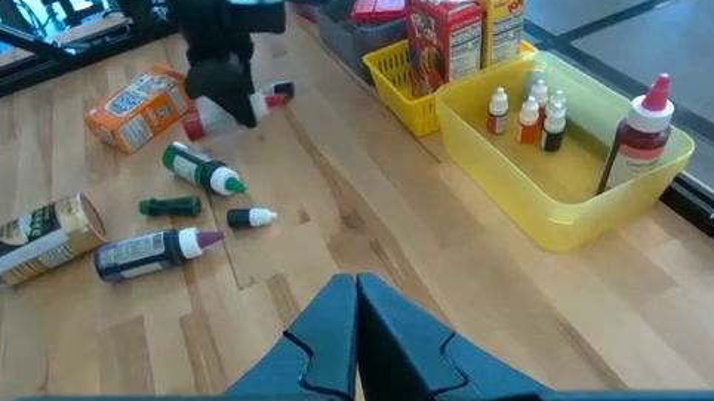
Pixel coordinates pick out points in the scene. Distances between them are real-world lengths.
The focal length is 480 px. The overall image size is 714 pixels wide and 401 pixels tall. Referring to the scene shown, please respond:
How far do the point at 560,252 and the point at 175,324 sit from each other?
0.328 metres

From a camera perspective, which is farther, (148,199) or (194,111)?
(194,111)

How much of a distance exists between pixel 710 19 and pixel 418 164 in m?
2.251

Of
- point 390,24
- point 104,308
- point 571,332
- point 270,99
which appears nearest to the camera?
point 571,332

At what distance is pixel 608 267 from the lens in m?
0.389

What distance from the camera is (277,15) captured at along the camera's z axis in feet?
1.612

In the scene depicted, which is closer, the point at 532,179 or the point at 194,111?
the point at 532,179

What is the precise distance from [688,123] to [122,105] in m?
1.818

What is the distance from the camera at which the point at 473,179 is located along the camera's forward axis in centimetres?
46.9

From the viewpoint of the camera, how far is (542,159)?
0.480 meters

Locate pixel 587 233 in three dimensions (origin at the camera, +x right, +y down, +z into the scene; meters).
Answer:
(0.180, 0.026, 0.391)

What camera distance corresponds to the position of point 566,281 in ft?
1.261

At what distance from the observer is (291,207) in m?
0.478

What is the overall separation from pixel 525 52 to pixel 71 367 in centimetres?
51.8

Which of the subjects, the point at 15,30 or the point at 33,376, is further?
the point at 15,30

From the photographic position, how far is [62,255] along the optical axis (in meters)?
0.441

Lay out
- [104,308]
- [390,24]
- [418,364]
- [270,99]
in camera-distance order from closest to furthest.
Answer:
[418,364] → [104,308] → [390,24] → [270,99]

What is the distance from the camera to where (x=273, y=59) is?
688 millimetres

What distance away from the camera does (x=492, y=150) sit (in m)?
0.404

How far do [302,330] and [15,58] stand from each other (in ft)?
3.121

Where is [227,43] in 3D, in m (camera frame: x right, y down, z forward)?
(-0.131, -0.158, 0.479)

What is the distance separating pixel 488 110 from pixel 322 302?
1.501 feet

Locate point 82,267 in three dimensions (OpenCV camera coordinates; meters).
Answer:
(-0.275, 0.066, 0.456)
